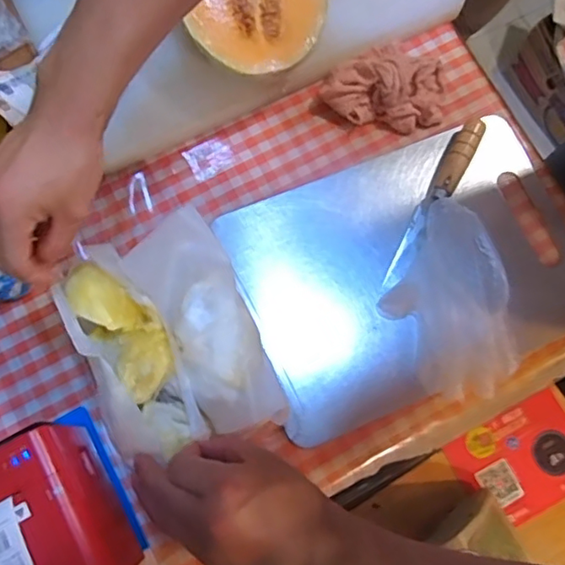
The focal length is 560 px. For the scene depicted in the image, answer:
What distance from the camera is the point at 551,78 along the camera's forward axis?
4.541ft

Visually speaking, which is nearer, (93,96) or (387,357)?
(93,96)

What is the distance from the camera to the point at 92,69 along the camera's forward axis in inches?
14.35

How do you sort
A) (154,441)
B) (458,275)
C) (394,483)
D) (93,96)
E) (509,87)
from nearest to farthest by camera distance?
(93,96) → (154,441) → (458,275) → (394,483) → (509,87)

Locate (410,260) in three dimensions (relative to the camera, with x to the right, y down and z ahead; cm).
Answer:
(12.3, -2.2, 53.9)

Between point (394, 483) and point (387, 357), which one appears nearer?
point (387, 357)

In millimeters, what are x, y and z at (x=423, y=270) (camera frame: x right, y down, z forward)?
(135, -12, 535)

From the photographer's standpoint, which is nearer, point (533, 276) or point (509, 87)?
point (533, 276)

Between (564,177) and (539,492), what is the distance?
0.379m

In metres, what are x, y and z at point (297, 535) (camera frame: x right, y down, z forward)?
(0.010, 0.168, 0.380)

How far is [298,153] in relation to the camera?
22.94 inches

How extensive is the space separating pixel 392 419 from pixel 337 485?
7.8 centimetres

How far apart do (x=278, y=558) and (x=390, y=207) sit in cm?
34.0

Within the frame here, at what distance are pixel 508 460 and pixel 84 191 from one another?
584 millimetres

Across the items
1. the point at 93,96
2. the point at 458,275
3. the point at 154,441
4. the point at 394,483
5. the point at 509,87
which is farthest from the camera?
the point at 509,87

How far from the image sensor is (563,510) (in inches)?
26.32

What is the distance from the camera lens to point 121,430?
437 millimetres

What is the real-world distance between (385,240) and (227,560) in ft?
1.052

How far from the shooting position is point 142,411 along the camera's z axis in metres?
0.450

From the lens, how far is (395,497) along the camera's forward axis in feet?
2.220

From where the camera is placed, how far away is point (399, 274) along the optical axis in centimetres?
53.9

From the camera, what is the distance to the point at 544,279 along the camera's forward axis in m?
0.555
